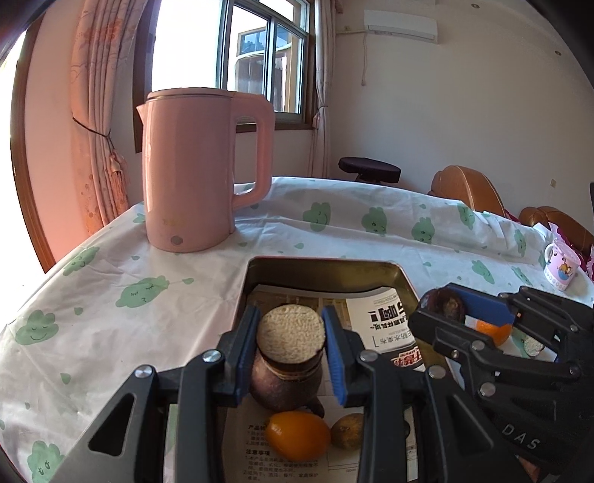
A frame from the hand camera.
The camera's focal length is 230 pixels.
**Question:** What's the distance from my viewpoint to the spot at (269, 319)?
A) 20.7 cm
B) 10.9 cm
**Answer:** B

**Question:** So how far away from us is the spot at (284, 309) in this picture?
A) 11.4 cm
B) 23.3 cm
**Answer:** A

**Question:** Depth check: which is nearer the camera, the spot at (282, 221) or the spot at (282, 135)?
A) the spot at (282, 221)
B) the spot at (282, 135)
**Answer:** A

